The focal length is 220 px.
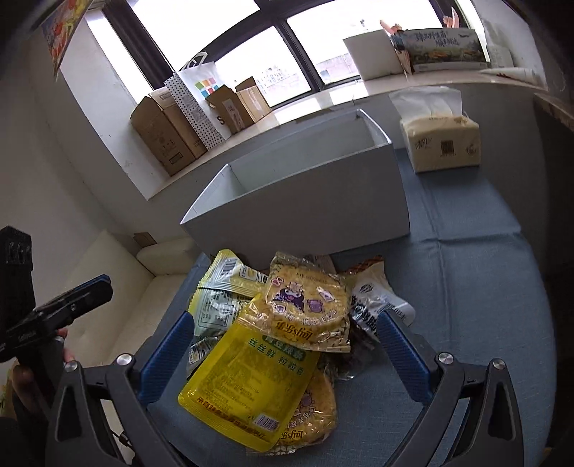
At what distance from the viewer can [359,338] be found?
0.576ft

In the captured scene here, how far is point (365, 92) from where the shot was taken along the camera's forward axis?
385 mm

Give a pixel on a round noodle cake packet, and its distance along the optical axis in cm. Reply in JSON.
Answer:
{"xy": [305, 309], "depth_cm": 16.7}

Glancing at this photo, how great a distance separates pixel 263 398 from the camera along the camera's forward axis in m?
0.141

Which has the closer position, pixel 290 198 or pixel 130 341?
pixel 290 198

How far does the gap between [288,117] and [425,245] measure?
470mm

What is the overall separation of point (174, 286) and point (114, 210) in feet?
2.099

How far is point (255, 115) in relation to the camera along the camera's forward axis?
30.99 inches

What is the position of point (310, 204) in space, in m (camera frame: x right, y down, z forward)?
(0.030, -0.048, 0.235)

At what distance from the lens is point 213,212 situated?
0.856 feet

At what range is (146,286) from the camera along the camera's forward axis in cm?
117.3

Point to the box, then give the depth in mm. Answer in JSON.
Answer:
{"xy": [301, 205], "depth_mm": 237}

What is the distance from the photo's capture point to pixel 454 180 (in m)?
0.254

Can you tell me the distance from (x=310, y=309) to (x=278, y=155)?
12.80 inches

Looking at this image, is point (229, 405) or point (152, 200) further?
point (152, 200)

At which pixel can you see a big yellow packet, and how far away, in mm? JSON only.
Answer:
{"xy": [251, 384], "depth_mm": 146}

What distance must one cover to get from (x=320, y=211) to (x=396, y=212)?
8.8 centimetres

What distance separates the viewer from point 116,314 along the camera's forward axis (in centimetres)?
94.5

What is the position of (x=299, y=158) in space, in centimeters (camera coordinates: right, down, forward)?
(3.1, -17.1, 39.7)

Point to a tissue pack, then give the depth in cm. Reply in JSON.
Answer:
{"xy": [441, 144], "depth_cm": 25.1}

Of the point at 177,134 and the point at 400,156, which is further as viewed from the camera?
the point at 177,134
